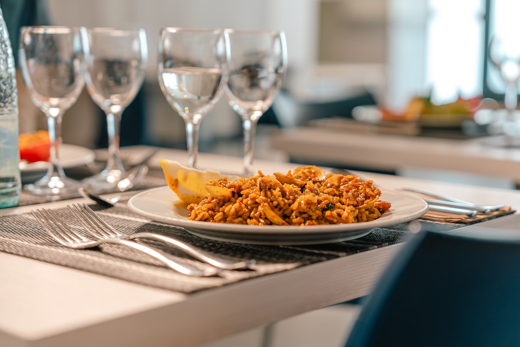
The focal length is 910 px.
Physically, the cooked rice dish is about 17.2 cm in length.
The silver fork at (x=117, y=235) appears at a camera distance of 78.6 cm.
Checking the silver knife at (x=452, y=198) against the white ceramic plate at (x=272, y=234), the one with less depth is the white ceramic plate.
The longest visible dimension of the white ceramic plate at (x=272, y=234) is 24.7 cm.
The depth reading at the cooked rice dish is 77.0 cm.
